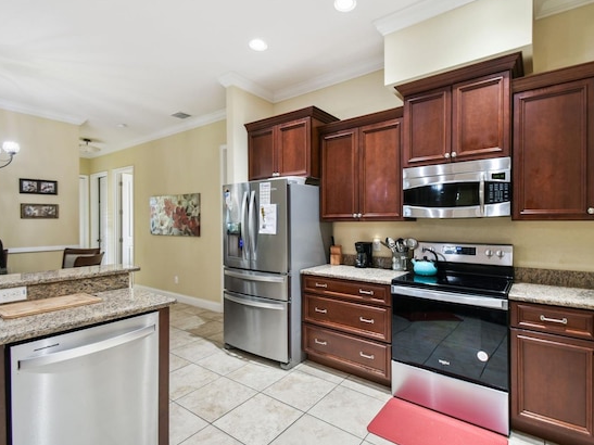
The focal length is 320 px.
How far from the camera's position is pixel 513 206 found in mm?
2120

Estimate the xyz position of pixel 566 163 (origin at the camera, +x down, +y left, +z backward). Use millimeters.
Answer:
(-382, -1743, -1937)

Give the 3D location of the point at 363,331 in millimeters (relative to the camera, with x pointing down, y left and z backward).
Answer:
(911, -558, -2602)

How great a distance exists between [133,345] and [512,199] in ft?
8.23

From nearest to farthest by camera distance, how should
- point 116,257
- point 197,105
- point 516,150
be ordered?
point 516,150 < point 197,105 < point 116,257

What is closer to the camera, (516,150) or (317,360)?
(516,150)

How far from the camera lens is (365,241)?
3238 mm

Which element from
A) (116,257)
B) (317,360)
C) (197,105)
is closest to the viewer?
(317,360)

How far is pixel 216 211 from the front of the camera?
481 cm

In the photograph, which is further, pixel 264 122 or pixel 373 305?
pixel 264 122

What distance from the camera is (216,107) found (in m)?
4.60

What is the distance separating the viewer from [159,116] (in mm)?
4987

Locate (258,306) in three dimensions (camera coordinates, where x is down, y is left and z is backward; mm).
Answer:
(813, 358, -3072)

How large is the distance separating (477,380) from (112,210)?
23.1 ft

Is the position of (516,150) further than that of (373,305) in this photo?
No

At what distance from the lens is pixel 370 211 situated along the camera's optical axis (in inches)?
114

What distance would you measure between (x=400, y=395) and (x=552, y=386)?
99 cm

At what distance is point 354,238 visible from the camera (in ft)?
10.9

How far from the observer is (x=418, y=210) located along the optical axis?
2.50 m

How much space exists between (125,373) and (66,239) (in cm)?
446

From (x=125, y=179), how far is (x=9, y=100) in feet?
8.08

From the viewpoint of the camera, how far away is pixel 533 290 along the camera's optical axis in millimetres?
2011

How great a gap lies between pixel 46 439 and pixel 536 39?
384 cm
